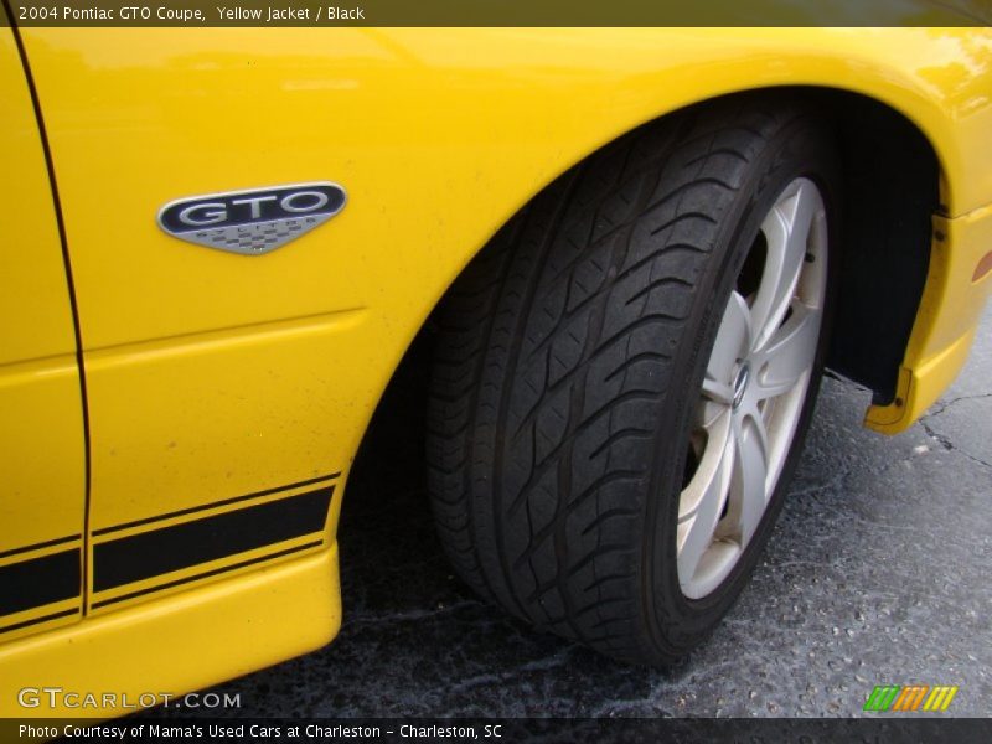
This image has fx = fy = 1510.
- Which of these two is further from the camera: the gto badge seen at 253,216, the tire sidewall seen at 691,371?
- The tire sidewall is deeper.
- In the real world, how long is the silver alloy wheel seen at 755,391?
- That's around 1.6 ft.
- Which is further into the scene, the black tire seen at 606,377 or the silver alloy wheel seen at 755,391?
- the silver alloy wheel
- How long is the gto badge seen at 253,216?
- Looks like 0.5 ft.
- How long is the tire sidewall seen at 691,371 at its longest point?
- 1.8 ft end to end.
